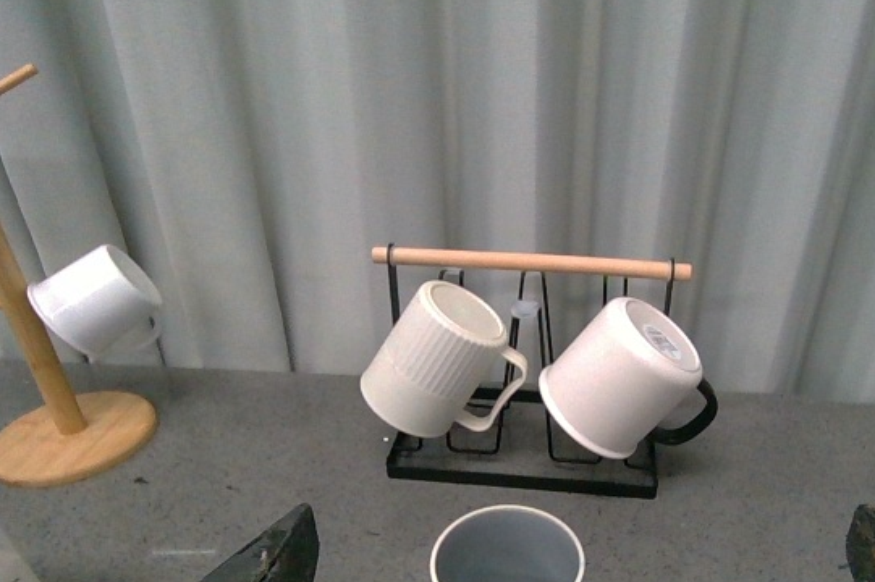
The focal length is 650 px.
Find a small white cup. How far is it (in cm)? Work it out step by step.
Pixel: (101, 299)
Edges: (55, 333), (151, 280)
Apparent size = sqrt((151 - 55)**2 + (333 - 280)**2) = 110 px
Real size ~ 8.7 cm
Distance = focal length * real size / apparent size = 650 * 8.7 / 110 = 51.4 cm
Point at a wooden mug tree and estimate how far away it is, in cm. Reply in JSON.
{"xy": [83, 434], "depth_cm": 57.6}
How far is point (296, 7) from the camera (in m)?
0.52
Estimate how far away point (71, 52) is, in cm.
55.7
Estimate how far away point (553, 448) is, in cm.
57.7
